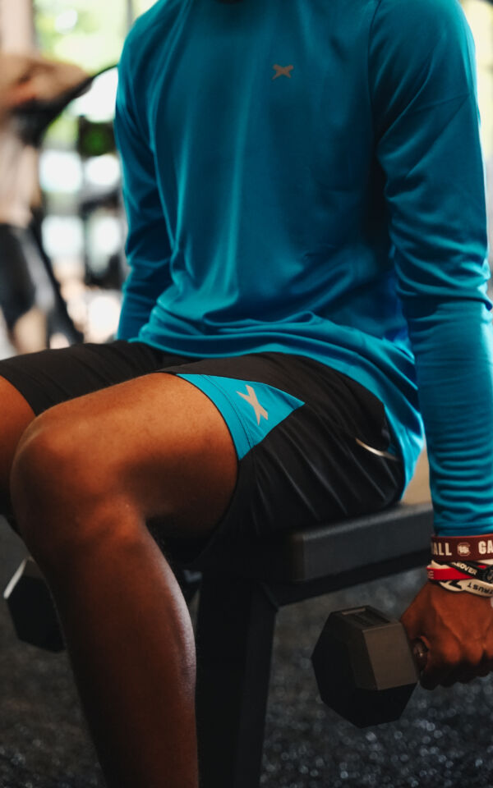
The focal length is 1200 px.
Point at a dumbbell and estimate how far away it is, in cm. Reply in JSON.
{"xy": [366, 666], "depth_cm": 136.5}
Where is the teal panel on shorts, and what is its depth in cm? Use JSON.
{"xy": [246, 407], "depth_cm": 141.1}
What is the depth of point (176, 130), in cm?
175.9
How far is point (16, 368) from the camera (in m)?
1.656
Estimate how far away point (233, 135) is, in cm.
167.6
